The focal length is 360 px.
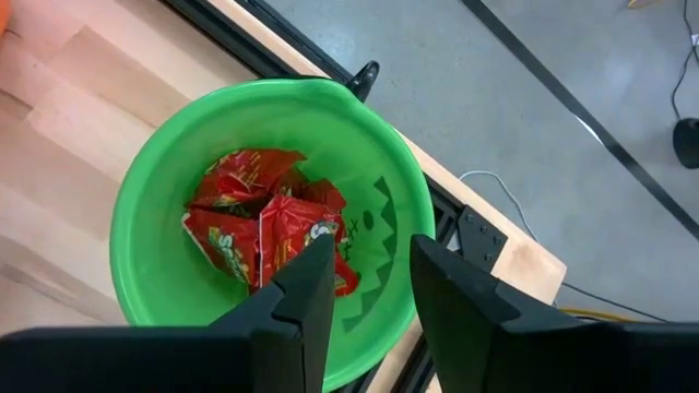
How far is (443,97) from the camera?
1.364m

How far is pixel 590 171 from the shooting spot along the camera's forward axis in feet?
5.175

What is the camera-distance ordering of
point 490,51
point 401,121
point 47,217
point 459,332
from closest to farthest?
point 459,332 < point 47,217 < point 401,121 < point 490,51

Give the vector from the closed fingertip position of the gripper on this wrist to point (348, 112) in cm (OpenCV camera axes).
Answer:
(-1.0, -6.4, 9.3)

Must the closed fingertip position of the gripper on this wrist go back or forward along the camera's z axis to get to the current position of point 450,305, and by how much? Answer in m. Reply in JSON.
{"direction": "back", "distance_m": 0.034}

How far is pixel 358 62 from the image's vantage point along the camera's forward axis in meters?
1.261

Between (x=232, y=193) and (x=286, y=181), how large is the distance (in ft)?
0.161

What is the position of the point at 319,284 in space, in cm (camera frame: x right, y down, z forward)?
(-0.6, 1.9, 7.6)

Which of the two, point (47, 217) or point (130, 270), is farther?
point (47, 217)

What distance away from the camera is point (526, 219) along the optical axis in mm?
1453

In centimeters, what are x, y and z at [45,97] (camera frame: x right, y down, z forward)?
(-23.1, -7.3, 26.9)

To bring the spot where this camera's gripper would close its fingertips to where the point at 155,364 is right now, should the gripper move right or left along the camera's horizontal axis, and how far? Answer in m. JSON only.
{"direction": "left", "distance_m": 0.030}

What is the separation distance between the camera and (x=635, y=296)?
63.69 inches

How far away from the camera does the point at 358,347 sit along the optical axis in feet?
0.673

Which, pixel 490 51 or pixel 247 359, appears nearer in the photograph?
pixel 247 359

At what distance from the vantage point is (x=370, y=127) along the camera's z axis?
20.7 cm

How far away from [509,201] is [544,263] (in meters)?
1.107

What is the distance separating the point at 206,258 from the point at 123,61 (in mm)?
174

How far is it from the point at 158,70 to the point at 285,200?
16.9cm

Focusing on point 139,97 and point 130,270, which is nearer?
point 130,270

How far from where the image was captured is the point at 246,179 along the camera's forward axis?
0.238m

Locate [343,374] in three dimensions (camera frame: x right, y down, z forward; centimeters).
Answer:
(-0.2, 9.8, 19.2)

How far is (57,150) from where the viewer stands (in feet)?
0.885

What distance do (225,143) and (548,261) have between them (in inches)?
14.91

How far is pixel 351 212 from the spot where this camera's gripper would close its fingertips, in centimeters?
17.5

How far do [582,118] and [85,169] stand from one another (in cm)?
184.0

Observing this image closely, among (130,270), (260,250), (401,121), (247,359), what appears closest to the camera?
(247,359)
